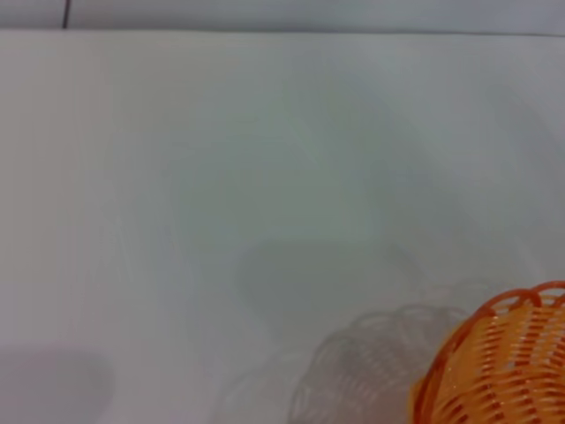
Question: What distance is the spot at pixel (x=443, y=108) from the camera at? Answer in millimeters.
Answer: About 439 millimeters from the camera.

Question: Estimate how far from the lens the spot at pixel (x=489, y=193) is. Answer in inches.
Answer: Looks like 16.0 inches.

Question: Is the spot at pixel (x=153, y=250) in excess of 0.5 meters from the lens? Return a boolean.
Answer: False

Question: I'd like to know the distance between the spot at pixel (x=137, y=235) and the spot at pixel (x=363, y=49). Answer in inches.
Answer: Roughly 10.2 inches in a straight line.

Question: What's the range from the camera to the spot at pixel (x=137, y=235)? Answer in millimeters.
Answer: Somewhere near 273 millimeters.

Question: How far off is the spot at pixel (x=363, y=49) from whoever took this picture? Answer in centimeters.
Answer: Depth: 43.6 centimeters.

